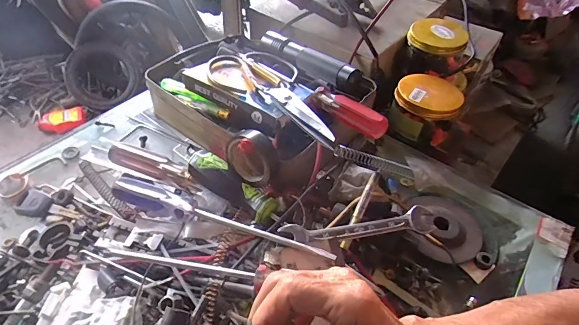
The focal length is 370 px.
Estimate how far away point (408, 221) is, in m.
0.335
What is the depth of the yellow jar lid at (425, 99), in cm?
47.9
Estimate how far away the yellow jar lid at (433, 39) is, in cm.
54.2
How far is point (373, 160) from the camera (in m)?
0.409
